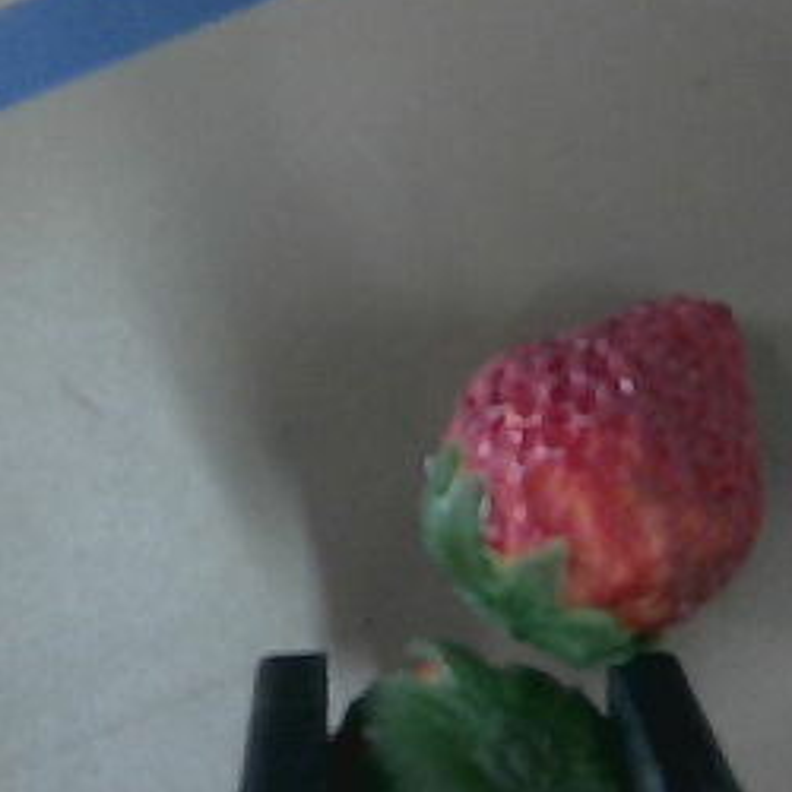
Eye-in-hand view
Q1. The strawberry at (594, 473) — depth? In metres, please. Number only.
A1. 0.142

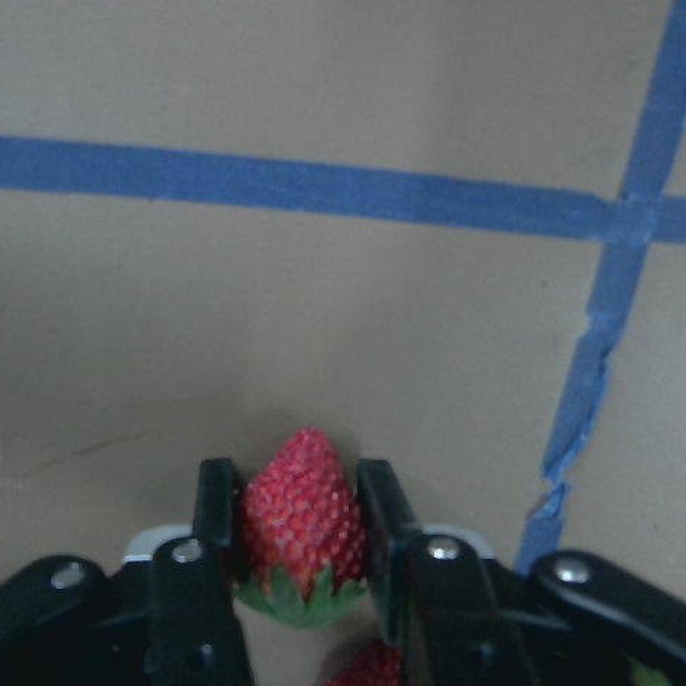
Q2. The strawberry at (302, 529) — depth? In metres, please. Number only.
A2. 0.132

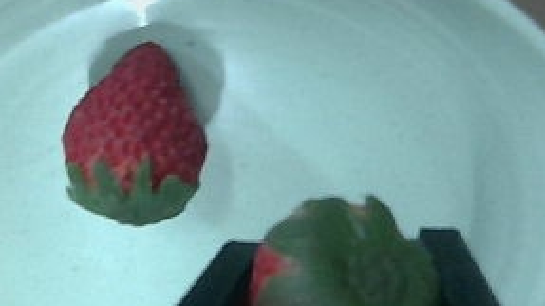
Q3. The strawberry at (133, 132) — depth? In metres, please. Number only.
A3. 0.180

